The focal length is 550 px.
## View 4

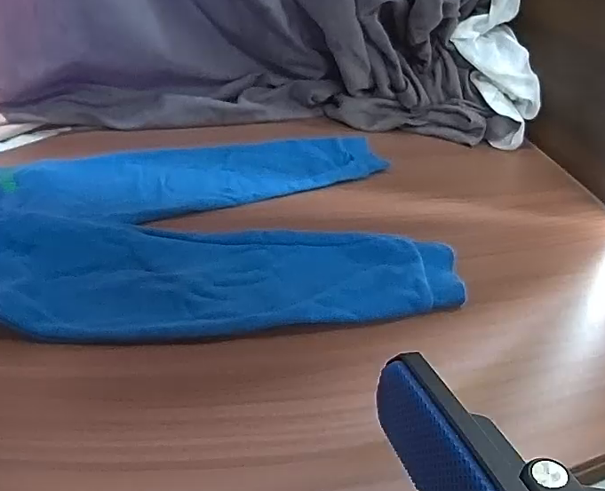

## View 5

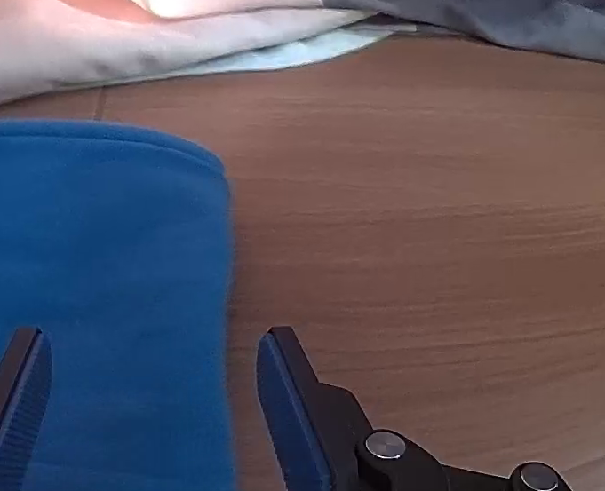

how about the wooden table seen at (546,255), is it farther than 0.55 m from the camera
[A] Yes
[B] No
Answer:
B
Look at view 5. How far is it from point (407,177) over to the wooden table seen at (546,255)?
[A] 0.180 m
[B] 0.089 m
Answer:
B
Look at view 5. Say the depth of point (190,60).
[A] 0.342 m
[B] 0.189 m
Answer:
A
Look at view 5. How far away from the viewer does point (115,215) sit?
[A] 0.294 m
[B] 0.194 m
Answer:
B
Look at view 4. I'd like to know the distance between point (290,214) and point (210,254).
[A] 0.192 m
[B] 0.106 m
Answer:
B
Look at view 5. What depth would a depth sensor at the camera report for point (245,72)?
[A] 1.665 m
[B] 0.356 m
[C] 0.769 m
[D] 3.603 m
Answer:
B
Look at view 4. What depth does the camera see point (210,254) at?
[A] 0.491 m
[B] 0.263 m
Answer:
A
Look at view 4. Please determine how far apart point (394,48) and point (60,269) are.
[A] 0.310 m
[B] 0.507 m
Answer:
B
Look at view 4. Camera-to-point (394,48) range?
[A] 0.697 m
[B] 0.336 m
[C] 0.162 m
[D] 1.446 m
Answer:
A
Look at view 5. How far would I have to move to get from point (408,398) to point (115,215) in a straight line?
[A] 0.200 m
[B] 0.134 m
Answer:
B
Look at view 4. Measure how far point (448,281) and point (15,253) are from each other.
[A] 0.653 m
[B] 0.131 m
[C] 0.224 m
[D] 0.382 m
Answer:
D
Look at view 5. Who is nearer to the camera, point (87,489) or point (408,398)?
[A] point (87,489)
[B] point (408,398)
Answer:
A
